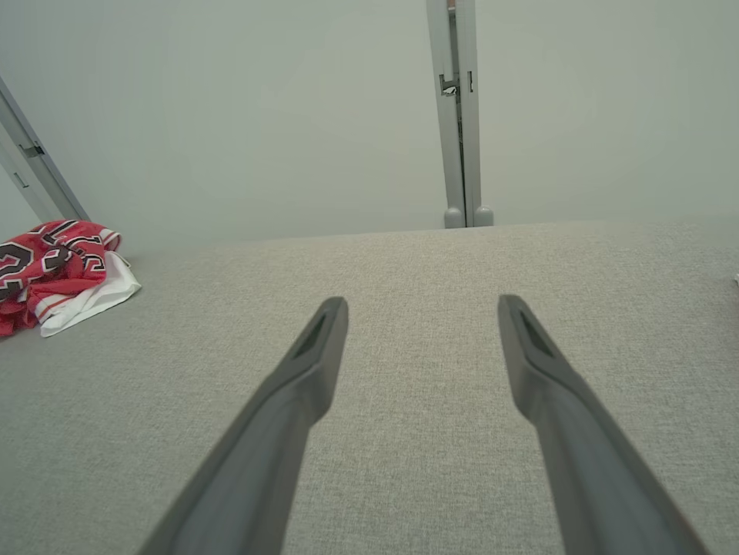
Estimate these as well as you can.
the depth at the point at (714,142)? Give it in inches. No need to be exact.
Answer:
Roughly 24 inches.
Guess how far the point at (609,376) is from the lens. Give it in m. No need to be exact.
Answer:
Around 0.25 meters.
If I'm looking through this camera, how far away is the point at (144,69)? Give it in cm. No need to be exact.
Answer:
Depth: 80 centimeters.
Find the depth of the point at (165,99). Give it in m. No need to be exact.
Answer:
About 0.82 meters.
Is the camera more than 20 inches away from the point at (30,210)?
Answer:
yes
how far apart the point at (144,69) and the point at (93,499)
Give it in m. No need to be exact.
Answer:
It comes to 0.82 meters.
